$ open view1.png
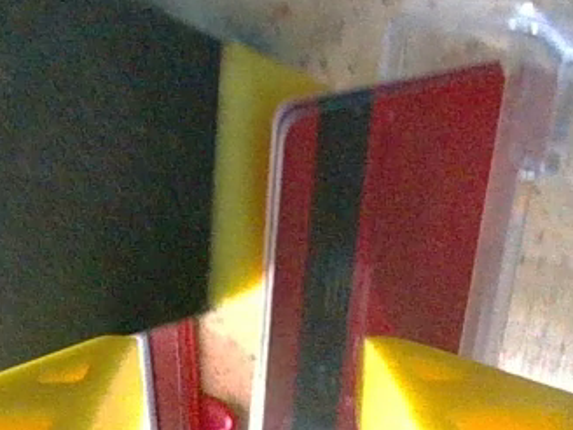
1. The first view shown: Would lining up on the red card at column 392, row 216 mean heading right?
yes
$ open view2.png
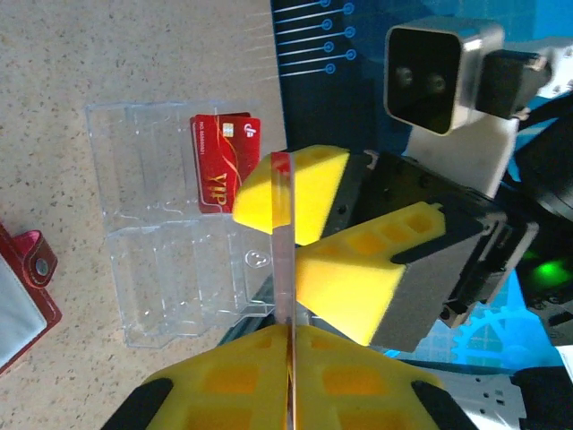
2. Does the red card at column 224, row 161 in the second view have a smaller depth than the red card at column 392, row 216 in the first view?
no
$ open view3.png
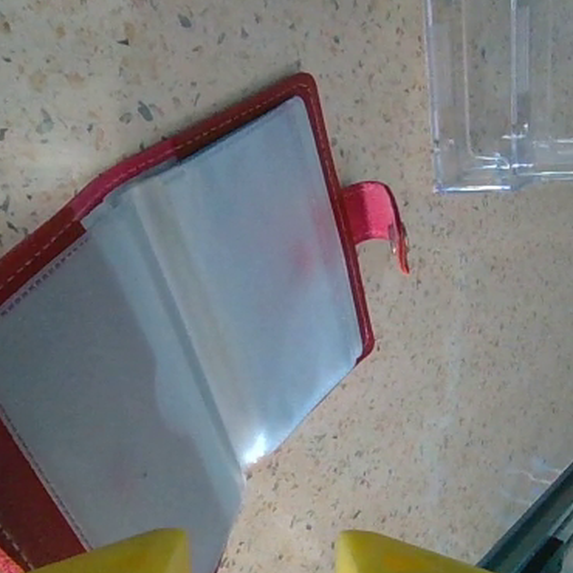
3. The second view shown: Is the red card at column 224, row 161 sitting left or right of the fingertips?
left
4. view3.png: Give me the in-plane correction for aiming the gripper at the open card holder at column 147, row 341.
27 mm to the left, 8 mm up
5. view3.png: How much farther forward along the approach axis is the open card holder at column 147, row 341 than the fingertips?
58 mm
